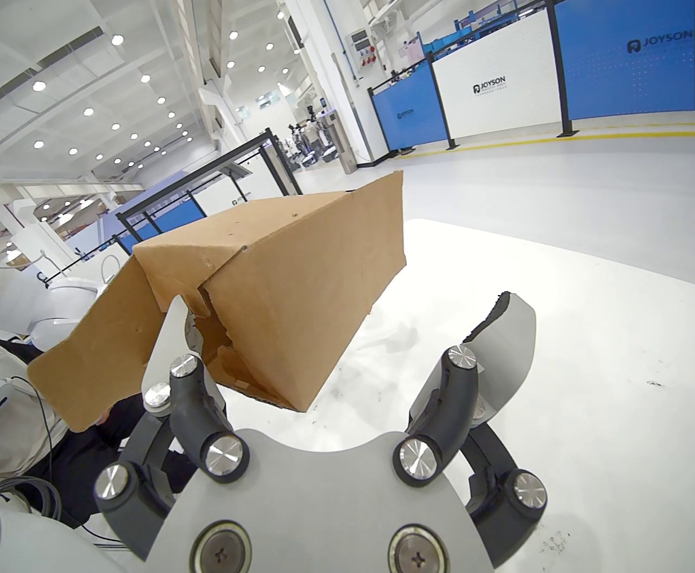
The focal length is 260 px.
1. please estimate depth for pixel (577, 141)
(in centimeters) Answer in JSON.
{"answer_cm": 179.9}
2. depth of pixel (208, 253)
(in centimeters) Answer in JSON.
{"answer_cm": 10.8}
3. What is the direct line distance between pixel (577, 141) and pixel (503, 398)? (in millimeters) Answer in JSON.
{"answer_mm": 2647}
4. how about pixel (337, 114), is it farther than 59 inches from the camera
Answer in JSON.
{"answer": true}
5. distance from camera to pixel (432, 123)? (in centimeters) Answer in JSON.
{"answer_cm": 279.5}
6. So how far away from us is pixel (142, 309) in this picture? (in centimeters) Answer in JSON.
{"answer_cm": 15.0}
